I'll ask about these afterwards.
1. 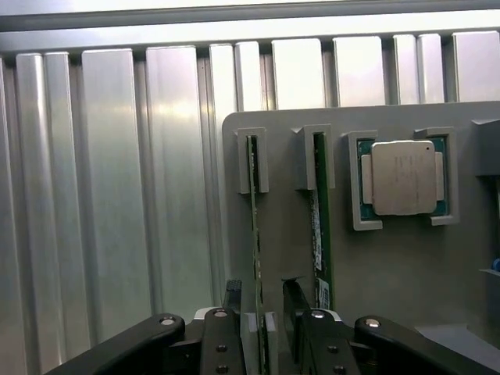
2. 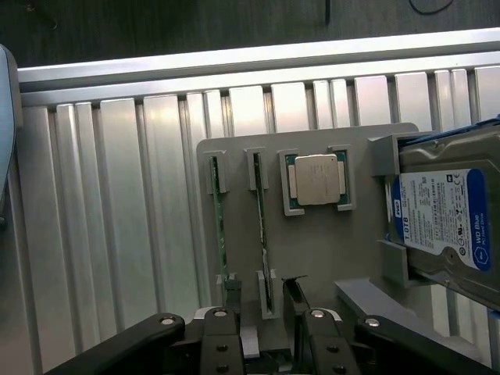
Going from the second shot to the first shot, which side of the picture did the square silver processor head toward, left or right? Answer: right
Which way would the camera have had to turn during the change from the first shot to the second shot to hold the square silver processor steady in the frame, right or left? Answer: left
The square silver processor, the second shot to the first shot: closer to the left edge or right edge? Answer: right edge
